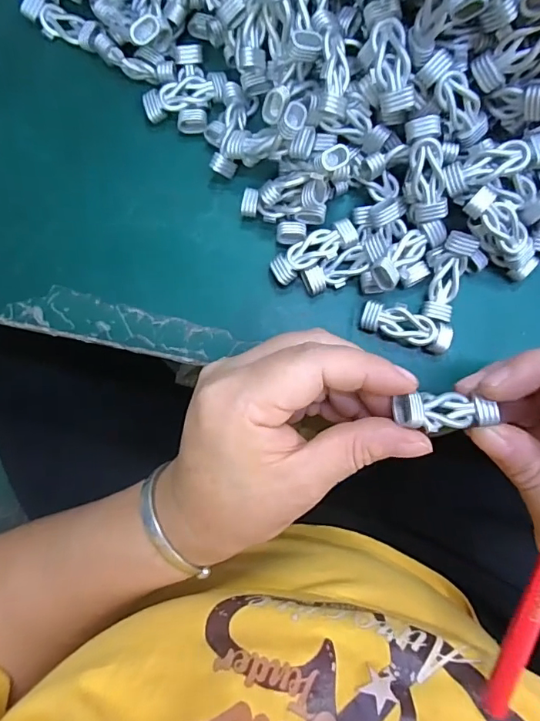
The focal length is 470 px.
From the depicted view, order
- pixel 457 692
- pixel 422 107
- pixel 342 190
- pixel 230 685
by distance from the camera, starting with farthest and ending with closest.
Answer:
pixel 342 190, pixel 422 107, pixel 457 692, pixel 230 685

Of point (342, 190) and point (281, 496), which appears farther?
point (342, 190)

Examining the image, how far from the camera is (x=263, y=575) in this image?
0.258 metres

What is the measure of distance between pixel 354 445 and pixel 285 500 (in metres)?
0.034

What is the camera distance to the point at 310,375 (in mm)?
171

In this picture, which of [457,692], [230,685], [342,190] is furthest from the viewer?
[342,190]

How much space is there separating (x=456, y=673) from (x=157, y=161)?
0.276 m

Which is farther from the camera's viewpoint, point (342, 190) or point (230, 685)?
point (342, 190)

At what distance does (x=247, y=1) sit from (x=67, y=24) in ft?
0.365

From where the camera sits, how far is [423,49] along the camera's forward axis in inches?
7.89

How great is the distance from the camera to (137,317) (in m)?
0.252

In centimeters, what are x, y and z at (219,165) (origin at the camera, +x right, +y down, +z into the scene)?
(-2.6, -10.0, 24.1)

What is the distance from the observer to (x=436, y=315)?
0.241 metres

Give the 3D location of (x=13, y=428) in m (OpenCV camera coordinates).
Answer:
(-0.217, 0.057, 0.403)

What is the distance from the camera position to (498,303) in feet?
0.814

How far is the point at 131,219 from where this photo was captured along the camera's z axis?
0.841 feet

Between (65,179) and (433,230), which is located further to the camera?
(65,179)

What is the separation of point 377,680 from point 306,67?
0.263m

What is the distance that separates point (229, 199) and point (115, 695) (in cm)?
22.0

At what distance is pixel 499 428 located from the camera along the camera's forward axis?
0.195 meters

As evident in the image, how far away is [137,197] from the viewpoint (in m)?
0.257

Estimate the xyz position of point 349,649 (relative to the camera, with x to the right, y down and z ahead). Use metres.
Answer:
(0.031, 0.113, 0.188)

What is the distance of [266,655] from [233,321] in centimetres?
15.0
